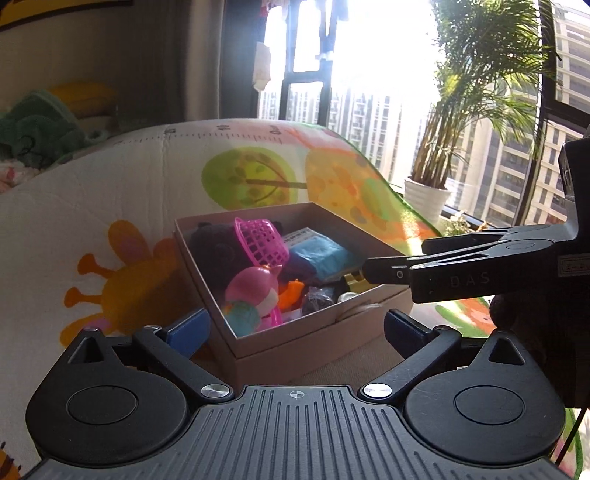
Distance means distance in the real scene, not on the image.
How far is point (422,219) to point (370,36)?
220 cm or so.
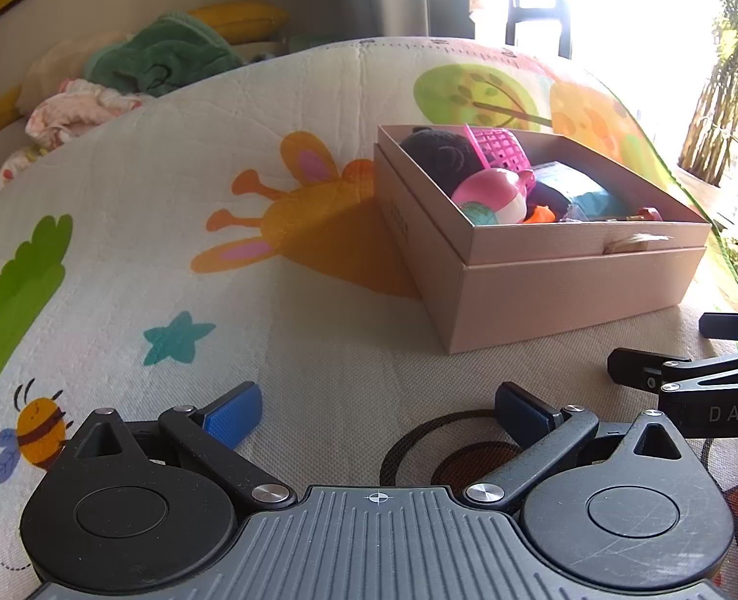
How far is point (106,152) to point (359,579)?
42 cm or so.
